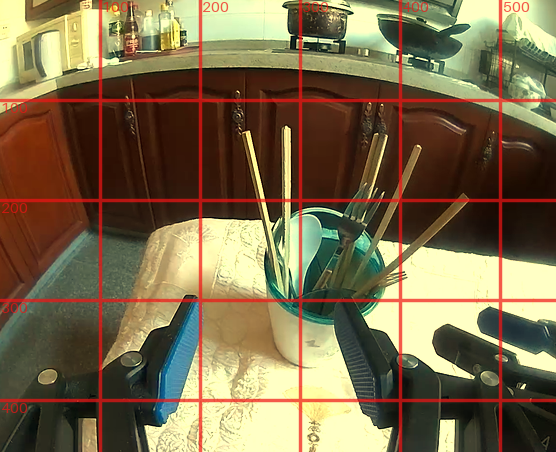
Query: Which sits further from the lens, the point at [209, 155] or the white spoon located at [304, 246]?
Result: point at [209, 155]
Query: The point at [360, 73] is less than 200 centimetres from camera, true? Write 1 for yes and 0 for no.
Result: 1
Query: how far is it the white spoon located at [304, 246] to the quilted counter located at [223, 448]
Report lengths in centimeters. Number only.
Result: 22.1
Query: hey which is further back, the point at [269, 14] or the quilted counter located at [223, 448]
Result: point at [269, 14]
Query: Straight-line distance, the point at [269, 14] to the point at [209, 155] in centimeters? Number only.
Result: 76.9
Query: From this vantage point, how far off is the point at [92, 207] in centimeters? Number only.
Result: 116.5
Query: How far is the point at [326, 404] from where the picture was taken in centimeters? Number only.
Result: 26.9
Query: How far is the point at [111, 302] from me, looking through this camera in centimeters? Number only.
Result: 96.7
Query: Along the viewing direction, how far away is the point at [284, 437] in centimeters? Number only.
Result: 23.5
